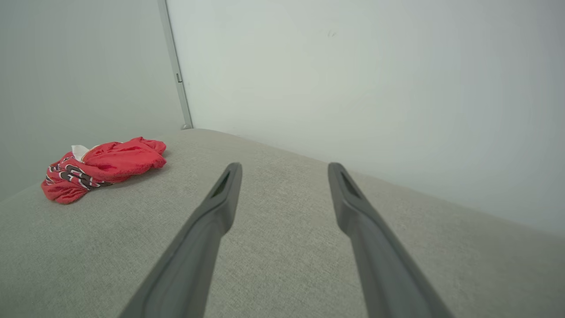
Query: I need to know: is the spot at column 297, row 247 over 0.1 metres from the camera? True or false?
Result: True
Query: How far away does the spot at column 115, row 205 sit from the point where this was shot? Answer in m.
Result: 0.321 metres
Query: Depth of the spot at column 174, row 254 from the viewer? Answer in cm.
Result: 6.2 centimetres
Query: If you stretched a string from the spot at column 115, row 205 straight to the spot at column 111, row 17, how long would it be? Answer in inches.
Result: 26.5 inches
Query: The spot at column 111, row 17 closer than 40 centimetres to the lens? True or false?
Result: False
